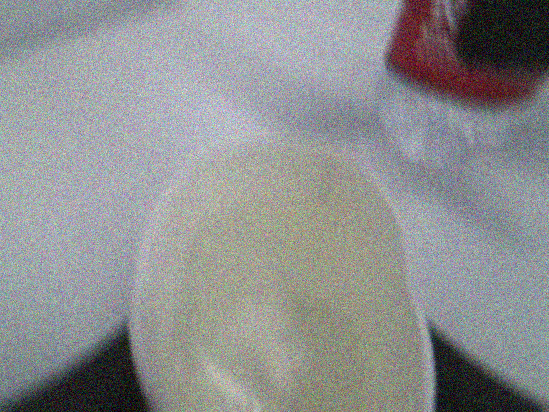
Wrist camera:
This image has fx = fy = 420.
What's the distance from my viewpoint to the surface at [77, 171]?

9.3 in

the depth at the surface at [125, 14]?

16.0 in

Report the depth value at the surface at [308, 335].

5.9 in

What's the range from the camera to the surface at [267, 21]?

15.4 in

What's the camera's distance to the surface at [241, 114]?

11.2 in

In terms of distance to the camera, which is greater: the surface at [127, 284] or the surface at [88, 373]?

the surface at [127, 284]

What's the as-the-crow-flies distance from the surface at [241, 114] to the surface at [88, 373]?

8.9 in

